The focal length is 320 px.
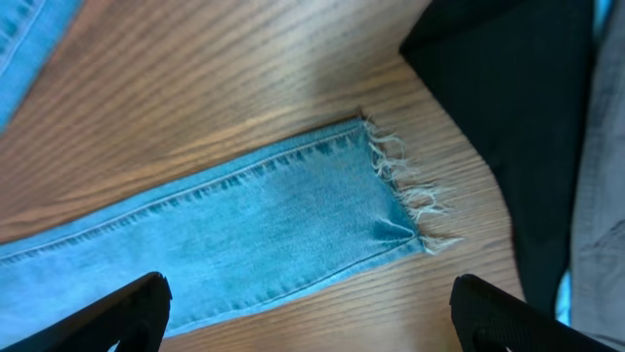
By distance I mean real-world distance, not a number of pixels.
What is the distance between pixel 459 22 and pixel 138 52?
0.714 ft

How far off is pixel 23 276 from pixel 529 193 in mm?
531

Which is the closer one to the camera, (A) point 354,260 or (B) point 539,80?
(B) point 539,80

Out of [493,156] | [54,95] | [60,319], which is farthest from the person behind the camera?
[60,319]

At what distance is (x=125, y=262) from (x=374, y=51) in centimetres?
32.3

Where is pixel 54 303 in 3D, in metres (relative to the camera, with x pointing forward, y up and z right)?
(0.390, -0.160, -0.317)

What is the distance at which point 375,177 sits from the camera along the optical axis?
0.25 meters

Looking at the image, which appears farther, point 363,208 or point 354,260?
point 354,260

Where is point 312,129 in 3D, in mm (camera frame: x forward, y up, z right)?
(237, 34, 2)

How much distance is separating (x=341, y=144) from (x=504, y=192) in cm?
12.8

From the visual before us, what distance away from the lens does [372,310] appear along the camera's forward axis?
0.32 metres

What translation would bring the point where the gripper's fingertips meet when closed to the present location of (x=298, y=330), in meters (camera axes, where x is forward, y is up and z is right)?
(0.252, -0.136, -0.012)

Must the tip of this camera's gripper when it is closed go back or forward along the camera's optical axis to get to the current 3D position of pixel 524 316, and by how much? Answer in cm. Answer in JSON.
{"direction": "back", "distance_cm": 2.9}

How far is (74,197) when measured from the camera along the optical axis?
0.992 ft

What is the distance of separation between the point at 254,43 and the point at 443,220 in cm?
19.8

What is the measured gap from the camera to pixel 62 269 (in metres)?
0.36

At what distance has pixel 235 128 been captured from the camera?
0.806 ft

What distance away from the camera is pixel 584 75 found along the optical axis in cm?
18.7

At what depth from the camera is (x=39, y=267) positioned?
0.36 m

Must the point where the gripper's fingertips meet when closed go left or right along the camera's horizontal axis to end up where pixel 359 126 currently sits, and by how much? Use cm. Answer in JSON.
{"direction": "right", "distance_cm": 3.7}

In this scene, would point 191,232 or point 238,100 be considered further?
point 191,232

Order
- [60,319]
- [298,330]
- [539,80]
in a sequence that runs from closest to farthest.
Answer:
[539,80] → [298,330] → [60,319]

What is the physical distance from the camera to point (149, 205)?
293mm

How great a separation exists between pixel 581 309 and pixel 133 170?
0.40m

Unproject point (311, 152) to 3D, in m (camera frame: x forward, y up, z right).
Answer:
(0.244, 0.017, 0.001)

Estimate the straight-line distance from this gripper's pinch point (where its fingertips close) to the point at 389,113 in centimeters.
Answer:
16.0

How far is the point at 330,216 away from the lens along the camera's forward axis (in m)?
0.27
